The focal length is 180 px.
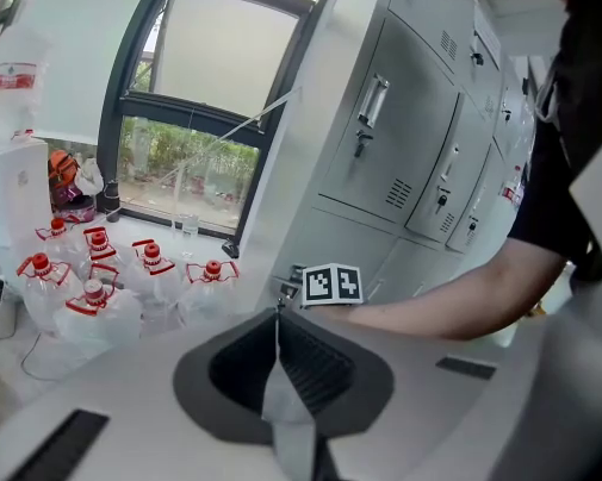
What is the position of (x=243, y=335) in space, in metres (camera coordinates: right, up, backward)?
(-0.026, -0.046, -0.079)

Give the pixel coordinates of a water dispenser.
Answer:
(12, 176)

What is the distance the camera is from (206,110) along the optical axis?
693mm

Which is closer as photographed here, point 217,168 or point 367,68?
point 367,68

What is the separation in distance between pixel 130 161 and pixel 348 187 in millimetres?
1236

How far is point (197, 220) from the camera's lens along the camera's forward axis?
78.4 centimetres

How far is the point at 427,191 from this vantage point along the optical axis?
440 millimetres

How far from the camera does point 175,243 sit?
85.6 centimetres

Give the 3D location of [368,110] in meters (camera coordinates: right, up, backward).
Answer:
(0.142, 0.251, -0.295)

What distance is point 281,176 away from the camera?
534mm

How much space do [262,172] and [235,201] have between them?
0.290m

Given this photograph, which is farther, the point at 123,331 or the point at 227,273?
the point at 227,273

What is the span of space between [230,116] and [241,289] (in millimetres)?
852

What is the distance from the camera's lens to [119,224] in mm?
738

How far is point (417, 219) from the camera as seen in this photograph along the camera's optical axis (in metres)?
0.479

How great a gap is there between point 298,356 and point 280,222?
0.370m

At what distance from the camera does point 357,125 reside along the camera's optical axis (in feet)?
1.004

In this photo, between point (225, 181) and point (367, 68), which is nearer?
point (367, 68)
